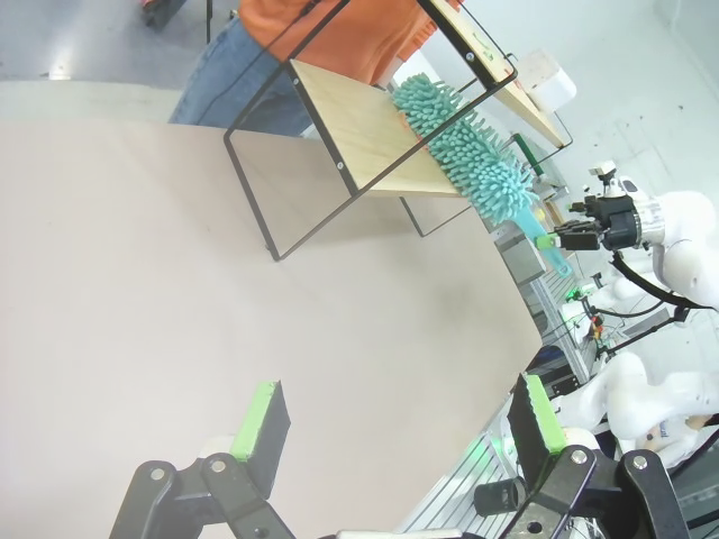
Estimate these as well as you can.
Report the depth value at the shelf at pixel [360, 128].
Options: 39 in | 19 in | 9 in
19 in
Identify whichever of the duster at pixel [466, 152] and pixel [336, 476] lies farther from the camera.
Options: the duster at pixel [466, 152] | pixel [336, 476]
the duster at pixel [466, 152]
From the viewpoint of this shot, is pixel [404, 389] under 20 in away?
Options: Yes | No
No
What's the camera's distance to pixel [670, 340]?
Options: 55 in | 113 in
113 in
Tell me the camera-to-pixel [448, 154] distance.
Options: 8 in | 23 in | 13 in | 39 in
23 in
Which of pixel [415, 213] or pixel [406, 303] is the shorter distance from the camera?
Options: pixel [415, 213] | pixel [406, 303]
pixel [406, 303]
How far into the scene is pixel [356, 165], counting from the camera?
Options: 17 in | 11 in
17 in
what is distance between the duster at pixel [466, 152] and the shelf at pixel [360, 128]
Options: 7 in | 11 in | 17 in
7 in
